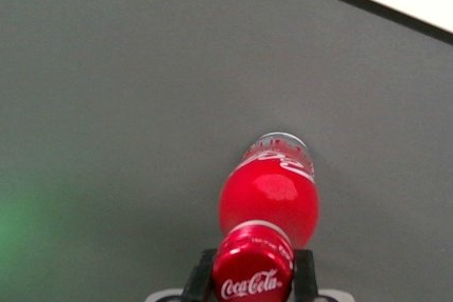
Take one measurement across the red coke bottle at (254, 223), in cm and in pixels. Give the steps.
Real size ~ 4.4 cm
Opposite edges: (220, 220), (313, 229)
Apparent size = sqrt((313 - 220)**2 + (229 - 220)**2) = 93 px
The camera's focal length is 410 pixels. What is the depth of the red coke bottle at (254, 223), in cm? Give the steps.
Distance = focal length * real size / apparent size = 410 * 4.4 / 93 = 19.4 cm
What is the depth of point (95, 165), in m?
0.327
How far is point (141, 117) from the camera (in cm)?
31.8
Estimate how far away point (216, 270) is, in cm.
13.4
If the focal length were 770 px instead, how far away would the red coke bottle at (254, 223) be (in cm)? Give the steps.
Distance = focal length * real size / apparent size = 770 * 4.4 / 93 = 36.4 cm
